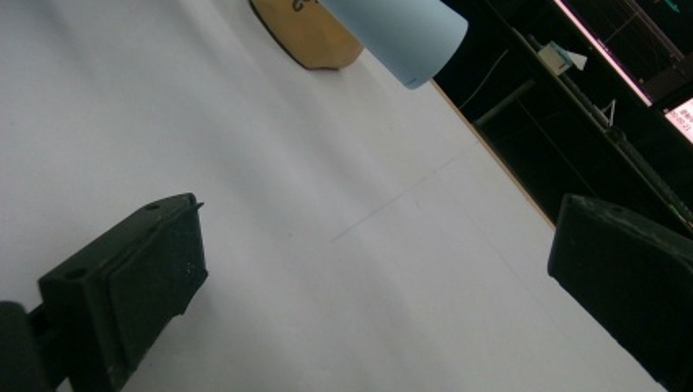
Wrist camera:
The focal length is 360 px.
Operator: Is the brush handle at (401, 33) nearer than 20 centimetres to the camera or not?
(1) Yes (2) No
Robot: 1
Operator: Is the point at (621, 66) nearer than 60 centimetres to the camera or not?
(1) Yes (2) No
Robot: 2
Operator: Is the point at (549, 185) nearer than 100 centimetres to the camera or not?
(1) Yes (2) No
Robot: 2
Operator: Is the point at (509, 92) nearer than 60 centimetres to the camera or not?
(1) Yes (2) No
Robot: 2
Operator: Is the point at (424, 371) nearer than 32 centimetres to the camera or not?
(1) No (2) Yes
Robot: 2
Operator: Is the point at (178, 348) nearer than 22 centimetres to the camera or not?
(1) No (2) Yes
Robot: 2
